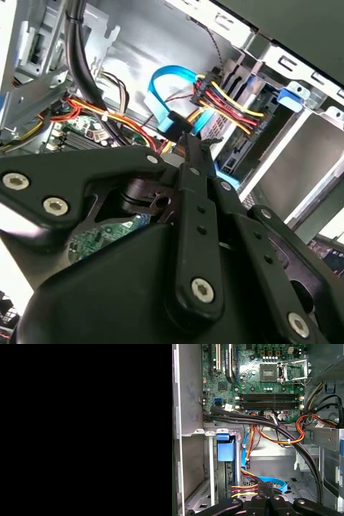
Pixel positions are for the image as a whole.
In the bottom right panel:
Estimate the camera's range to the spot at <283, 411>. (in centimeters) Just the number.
34.0
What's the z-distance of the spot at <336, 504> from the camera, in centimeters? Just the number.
21.3
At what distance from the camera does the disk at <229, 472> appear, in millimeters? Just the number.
214
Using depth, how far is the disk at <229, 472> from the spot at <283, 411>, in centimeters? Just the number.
19.7
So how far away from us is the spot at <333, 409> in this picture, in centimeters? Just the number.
36.0
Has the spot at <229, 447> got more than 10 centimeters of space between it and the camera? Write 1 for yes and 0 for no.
1
